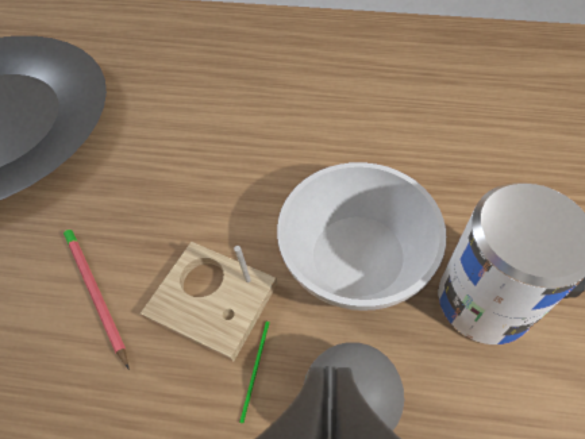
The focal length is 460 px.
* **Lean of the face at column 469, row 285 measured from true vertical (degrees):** 0
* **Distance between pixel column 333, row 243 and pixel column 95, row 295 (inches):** 7.7
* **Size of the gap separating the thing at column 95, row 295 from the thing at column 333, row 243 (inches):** 5.4
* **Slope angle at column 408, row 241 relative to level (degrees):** 50
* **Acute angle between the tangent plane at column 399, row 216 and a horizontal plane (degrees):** 54
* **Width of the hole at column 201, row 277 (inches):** 1.4
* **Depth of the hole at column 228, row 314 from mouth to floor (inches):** 0.2
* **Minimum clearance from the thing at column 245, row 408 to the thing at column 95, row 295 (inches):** 3.5
